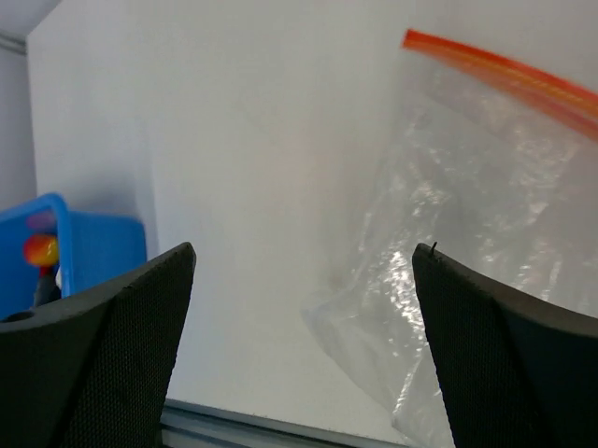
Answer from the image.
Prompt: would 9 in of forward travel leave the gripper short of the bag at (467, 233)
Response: No.

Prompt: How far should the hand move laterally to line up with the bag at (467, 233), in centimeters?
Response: Right 14.7 cm.

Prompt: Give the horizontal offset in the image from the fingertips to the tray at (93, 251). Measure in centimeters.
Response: Left 25.3 cm.

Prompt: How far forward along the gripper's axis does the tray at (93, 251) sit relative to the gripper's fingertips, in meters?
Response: Approximately 0.170 m.

